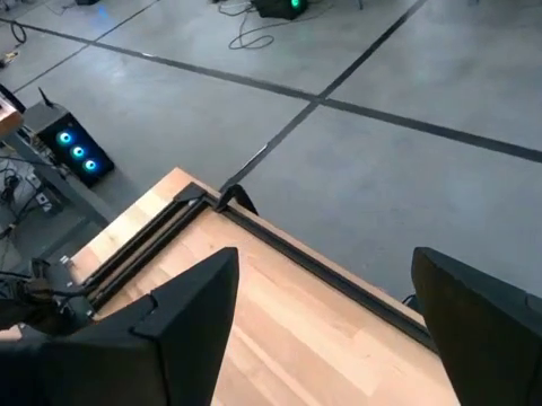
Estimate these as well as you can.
The estimated depth of the spot at (x=347, y=116) from the camera is 2.23 metres.
Along the camera's viewing axis, the spot at (x=477, y=67) is 2.14 metres out.
From the viewpoint of this photo, the spot at (x=527, y=315) is 0.06 metres away.
Looking at the spot at (x=401, y=64) and the spot at (x=45, y=231), the one further back is the spot at (x=401, y=64).
From the viewpoint of this photo, the spot at (x=414, y=86) is 2.22 metres away.
